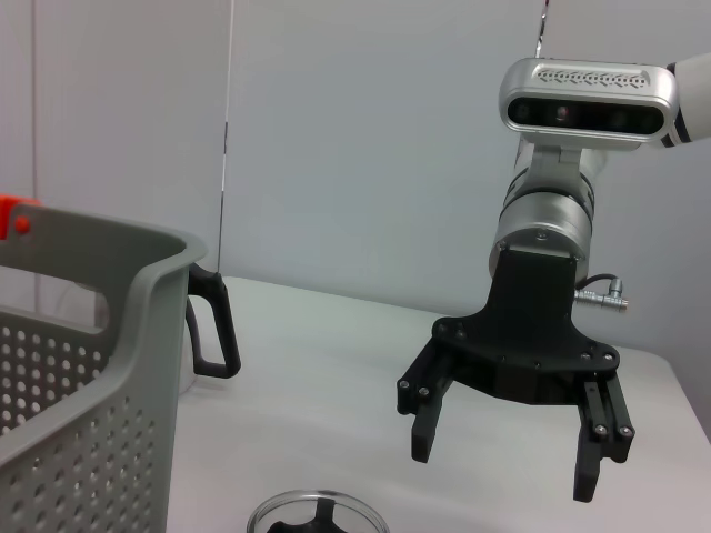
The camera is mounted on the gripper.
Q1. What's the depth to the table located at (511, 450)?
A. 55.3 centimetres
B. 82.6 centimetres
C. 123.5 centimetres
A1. A

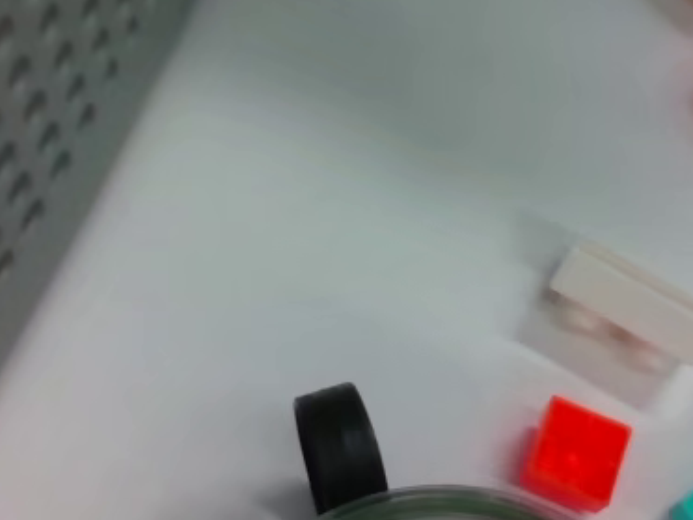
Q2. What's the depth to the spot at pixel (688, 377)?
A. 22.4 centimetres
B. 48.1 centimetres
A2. A

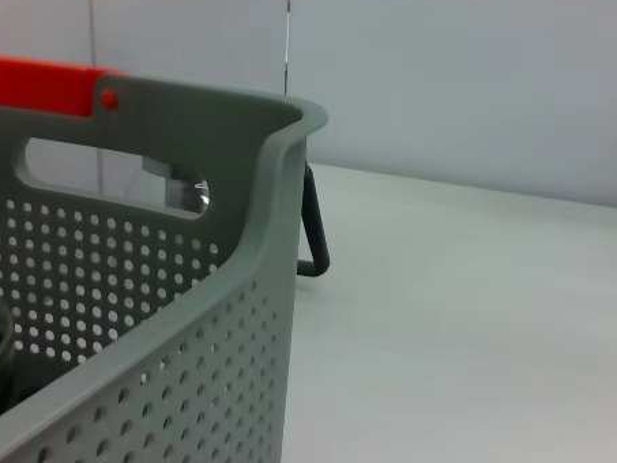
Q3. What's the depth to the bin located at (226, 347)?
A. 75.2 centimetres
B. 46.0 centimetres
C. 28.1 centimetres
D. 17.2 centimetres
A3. C

